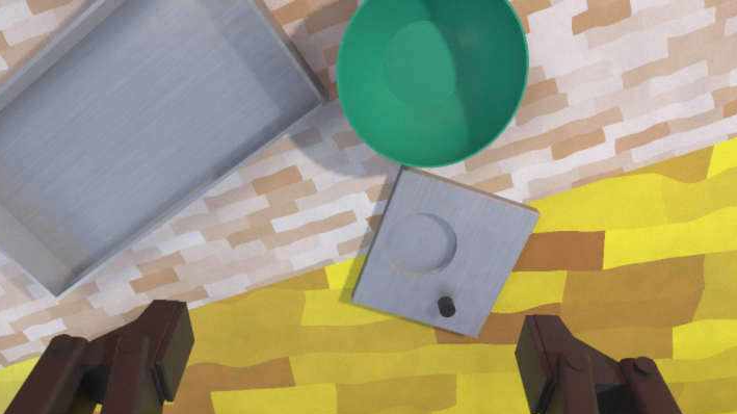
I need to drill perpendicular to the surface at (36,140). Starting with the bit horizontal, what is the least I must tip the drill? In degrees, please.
90
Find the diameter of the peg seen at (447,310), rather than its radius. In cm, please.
0.9
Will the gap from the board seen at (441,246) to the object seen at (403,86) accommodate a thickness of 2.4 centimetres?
No.
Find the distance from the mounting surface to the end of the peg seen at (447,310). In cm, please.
0.8
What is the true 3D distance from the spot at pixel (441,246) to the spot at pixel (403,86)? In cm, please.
9.0
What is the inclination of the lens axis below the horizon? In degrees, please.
69
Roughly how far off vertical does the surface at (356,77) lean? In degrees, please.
39
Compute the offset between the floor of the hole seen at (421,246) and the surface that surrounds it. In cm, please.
0.6
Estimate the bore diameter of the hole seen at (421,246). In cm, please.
4.0
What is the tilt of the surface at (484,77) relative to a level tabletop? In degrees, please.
43
